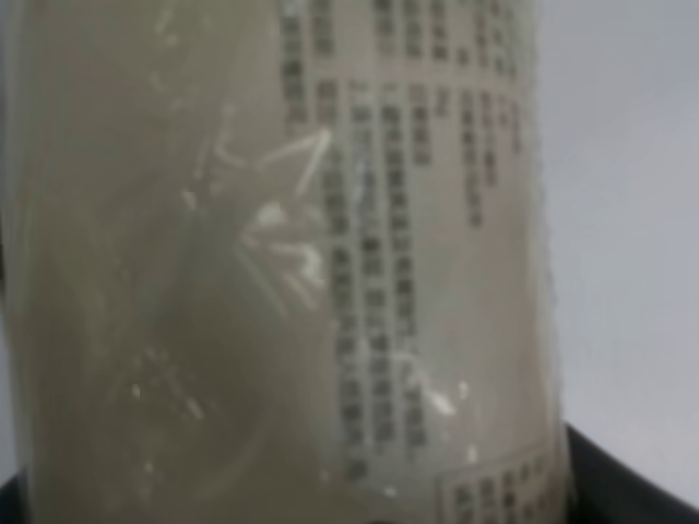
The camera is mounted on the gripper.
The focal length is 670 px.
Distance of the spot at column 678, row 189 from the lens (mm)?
318 millimeters
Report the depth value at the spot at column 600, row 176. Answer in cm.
31.7 centimeters
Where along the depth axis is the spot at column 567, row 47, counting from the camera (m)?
0.314 meters
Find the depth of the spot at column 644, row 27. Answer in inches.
12.4 inches
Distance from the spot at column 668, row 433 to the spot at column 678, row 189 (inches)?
4.6 inches
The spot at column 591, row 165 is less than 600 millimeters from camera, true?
yes
